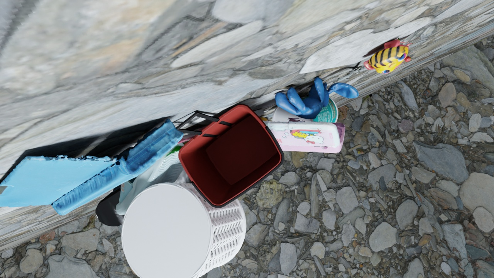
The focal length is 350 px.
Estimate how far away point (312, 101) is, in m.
0.611
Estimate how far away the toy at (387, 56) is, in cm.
61.0
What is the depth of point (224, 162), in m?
0.486
